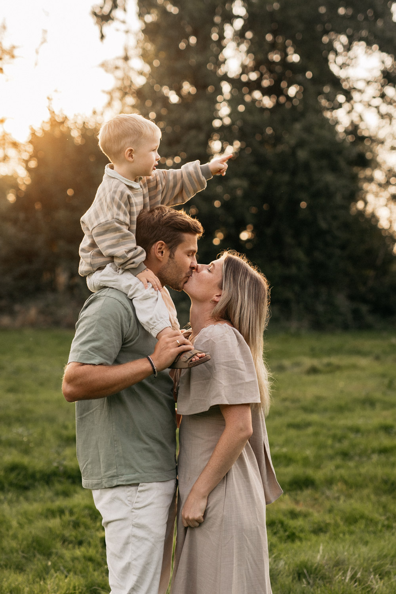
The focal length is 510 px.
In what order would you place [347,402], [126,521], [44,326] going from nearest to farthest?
[126,521] → [347,402] → [44,326]

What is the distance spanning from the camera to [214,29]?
2114cm

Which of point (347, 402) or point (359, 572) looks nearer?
point (359, 572)

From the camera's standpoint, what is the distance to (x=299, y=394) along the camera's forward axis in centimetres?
960

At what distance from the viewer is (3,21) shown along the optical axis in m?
10.2

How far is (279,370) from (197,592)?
10.1 m

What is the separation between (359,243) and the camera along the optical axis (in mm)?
25672

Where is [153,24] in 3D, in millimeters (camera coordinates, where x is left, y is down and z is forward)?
(1829, -11295, 21312)

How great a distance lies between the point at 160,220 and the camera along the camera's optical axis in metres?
2.64

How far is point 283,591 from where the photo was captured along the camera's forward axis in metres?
3.43

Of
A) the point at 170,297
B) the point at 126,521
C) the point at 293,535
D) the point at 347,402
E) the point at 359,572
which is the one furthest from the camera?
the point at 347,402

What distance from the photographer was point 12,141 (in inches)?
556

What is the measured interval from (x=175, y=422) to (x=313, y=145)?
19.7 meters

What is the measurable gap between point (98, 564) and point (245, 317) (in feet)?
8.37

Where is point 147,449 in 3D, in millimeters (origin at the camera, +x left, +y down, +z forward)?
(227, 686, 2316)

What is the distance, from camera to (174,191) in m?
3.05

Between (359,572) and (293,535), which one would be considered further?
(293,535)

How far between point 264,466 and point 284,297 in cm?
2018

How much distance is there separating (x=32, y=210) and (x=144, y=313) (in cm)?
2142

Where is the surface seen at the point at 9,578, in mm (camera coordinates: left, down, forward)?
(1311, 1958, 3574)

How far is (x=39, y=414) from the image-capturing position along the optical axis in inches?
318

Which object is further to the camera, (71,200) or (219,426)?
(71,200)

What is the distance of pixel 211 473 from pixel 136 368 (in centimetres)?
58
